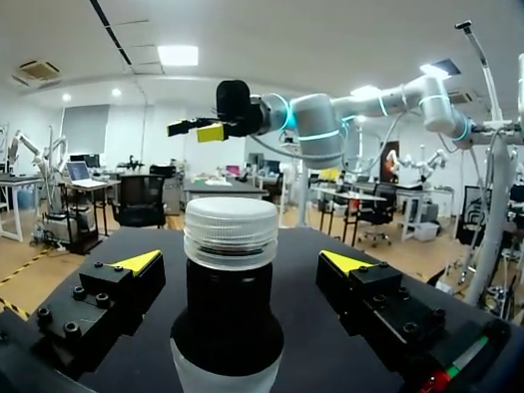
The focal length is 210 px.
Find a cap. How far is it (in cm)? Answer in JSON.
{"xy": [230, 227], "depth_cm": 6.8}
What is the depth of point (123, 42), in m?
1.703
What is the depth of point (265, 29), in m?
1.694
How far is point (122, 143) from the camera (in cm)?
340.9
